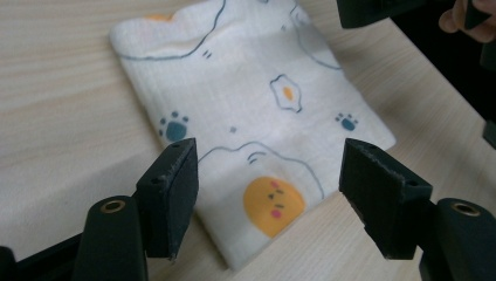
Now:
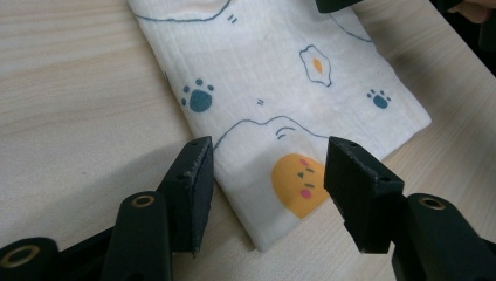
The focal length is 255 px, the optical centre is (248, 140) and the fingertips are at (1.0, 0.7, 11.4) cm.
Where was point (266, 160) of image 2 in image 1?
[238, 183]
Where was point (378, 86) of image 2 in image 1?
[346, 109]
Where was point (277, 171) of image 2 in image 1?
[249, 194]
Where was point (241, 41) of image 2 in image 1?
[215, 74]
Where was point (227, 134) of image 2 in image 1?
[200, 161]
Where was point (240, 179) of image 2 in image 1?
[213, 203]
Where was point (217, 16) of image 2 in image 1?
[192, 53]
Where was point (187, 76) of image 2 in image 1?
[164, 109]
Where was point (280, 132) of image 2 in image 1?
[251, 157]
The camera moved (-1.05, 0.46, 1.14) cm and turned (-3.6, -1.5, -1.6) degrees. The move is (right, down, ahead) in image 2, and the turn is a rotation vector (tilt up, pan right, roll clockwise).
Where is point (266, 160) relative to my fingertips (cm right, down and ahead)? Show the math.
Same point in image 1: (238, 183)
Lens distortion: small
With the camera's turn undone = (238, 183) rotated by (3.6, 1.5, 1.6) degrees = (244, 166)
Parallax in x = 244 - 266 = -22 px
Pixels from centre = 244 - 248 = -4 px
Depth = (focal length · move right - pixels from centre · move ahead) / parallax = (255 · (-1.05) - (-4) · 1.14) / (-22) = (-267.75 - (-4.56)) / (-22) = -263.19 / (-22) = 12.0 cm
Right of the camera = (x - centre x) · depth / focal length = (266 - 248) · 12.0 / 255 = 0.8 cm
Down from the camera = (y - centre y) · depth / focal length = (160 - 140) · 12.0 / 255 = 0.9 cm
From the fingertips = (right, down, depth) - fingertips = (0.8, 0.9, 12.0) - (1.0, 0.7, 11.4) = (-0.2, 0.2, 0.6) cm
Would the fingertips close on that exact spot? maybe
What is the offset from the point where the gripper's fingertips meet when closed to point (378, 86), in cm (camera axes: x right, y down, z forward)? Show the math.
Same point in image 1: (346, 109)
Lens distortion: small
With the camera's turn undone = (346, 109) rotated by (3.6, 1.5, 1.6) degrees = (356, 95)
Parallax in x = 356 - 378 = -22 px
Pixels from centre = 356 - 248 = 108 px
Depth = (focal length · move right - pixels from centre · move ahead) / parallax = (255 · (-1.05) - 108 · 1.14) / (-22) = (-267.75 - 123.12) / (-22) = -390.87 / (-22) = 17.8 cm
Right of the camera ≈ 9.2 cm
Down from the camera ≈ -3.9 cm
From the fingertips = (right, down, depth) - fingertips = (9.2, -3.9, 17.8) - (1.0, 0.7, 11.4) = (8.2, -4.6, 6.4) cm
Would the fingertips close on that exact spot? no
